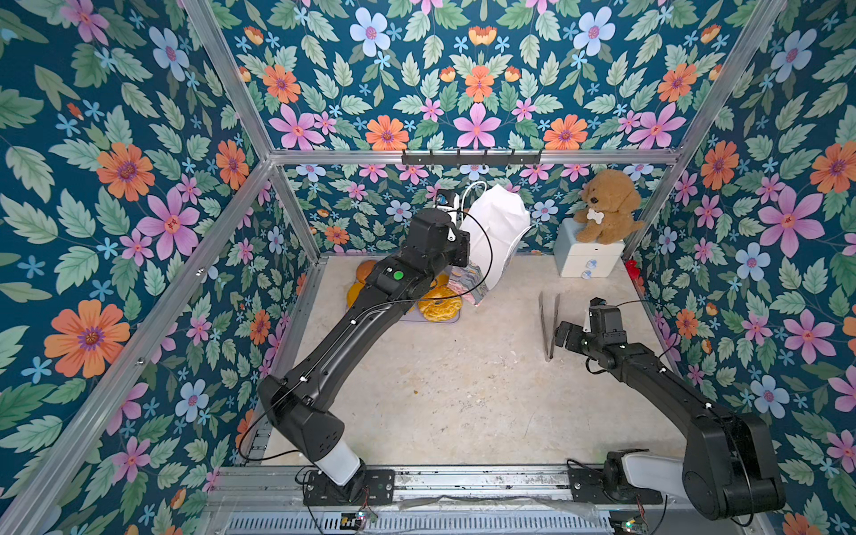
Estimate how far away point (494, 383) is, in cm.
91.5
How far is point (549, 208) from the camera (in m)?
1.118
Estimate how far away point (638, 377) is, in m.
0.581
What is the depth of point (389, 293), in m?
0.487
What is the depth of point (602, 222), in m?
0.975
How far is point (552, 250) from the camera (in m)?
1.241
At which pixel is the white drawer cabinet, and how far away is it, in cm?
(575, 258), 108.5 cm
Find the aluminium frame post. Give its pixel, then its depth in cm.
(656, 222), 109.2 cm
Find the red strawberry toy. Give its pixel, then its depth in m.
(631, 268), 1.199 m
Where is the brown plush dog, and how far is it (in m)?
(611, 208), 0.931 m
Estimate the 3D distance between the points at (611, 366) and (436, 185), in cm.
72.8
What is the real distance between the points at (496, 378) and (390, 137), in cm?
74.5
